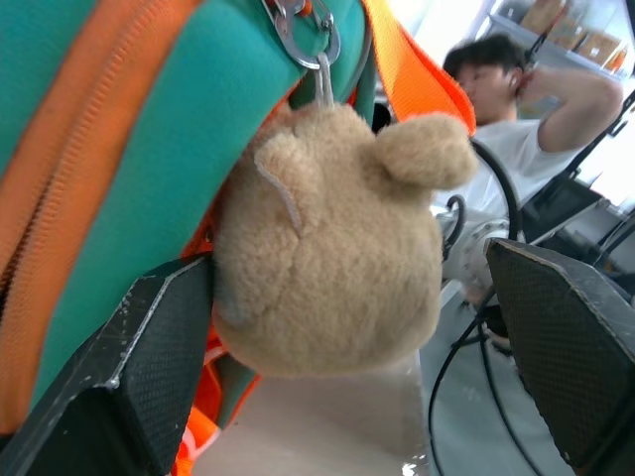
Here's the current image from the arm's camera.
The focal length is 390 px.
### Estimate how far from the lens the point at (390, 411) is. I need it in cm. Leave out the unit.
31.0

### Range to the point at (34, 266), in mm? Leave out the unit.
79

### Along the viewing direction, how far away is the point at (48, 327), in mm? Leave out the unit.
84

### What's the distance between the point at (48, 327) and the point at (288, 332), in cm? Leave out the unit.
5.3

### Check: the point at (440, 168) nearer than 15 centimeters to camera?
Yes

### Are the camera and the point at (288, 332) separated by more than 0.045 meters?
Yes

